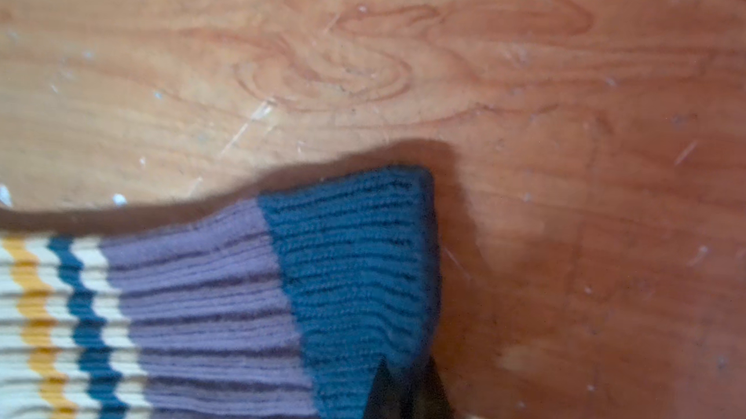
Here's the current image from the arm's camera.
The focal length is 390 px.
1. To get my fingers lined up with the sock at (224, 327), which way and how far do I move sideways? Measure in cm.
left 5.2 centimeters
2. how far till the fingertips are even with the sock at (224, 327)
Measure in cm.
1.5 centimeters
